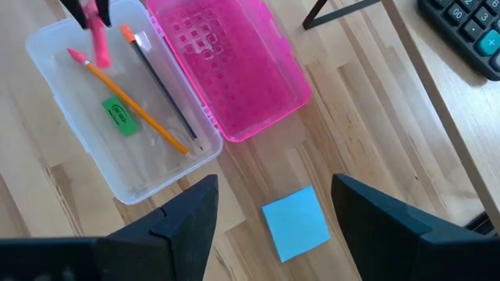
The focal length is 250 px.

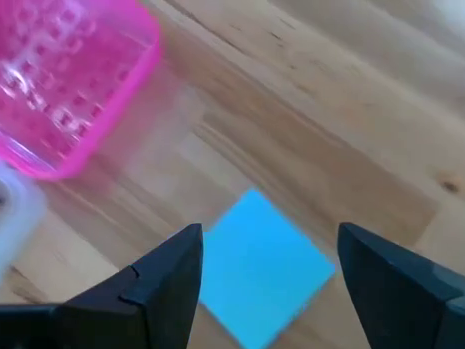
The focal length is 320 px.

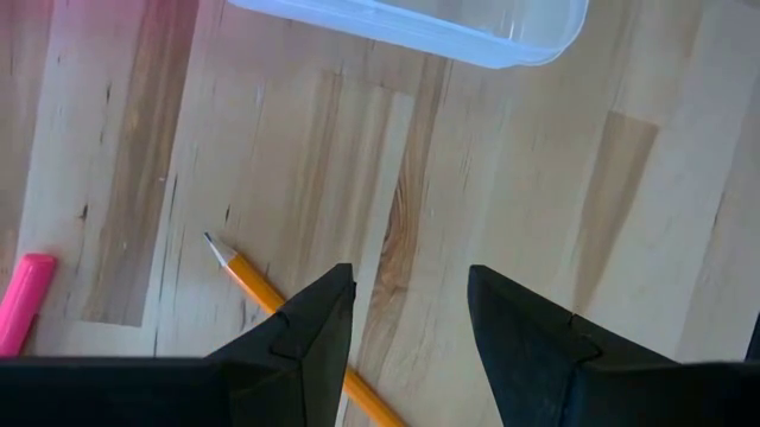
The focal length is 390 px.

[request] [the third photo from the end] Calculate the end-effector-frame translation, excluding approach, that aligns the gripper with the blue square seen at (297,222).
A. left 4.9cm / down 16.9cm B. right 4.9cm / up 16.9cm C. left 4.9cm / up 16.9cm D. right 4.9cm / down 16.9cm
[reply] D
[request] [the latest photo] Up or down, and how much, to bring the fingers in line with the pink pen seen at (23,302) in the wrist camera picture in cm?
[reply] down 1.9cm
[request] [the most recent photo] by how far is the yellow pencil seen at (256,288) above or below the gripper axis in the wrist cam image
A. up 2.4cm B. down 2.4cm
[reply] B
